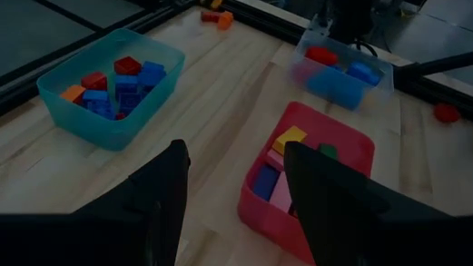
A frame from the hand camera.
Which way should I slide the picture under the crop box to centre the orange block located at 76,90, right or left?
right
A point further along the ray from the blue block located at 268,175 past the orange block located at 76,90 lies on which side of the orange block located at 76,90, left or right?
left
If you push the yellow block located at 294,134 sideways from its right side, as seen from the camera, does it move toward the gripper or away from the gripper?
toward the gripper
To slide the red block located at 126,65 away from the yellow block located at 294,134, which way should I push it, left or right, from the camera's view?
left
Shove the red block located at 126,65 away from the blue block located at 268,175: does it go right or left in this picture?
left
